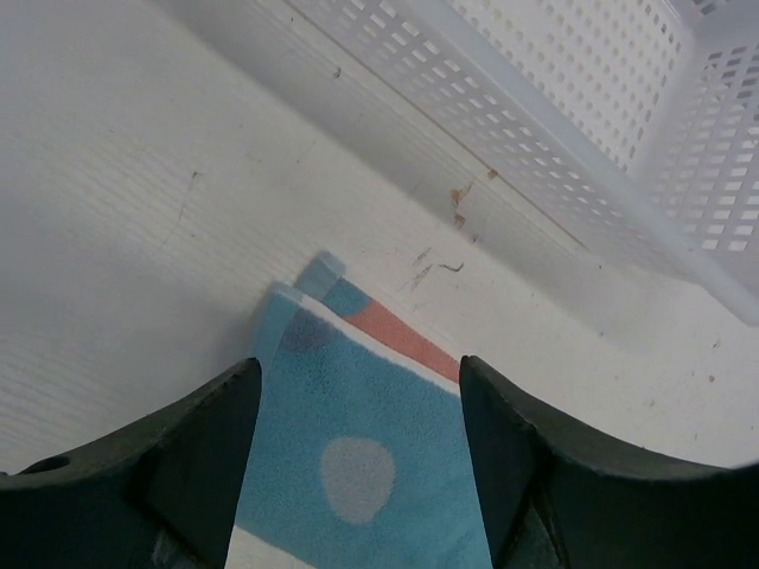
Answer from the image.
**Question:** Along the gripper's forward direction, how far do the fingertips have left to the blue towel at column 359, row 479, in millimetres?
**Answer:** 7 millimeters

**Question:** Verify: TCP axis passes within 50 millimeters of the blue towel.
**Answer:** No

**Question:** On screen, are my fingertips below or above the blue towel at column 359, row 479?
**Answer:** Above

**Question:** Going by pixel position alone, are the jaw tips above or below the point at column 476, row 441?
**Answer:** Above

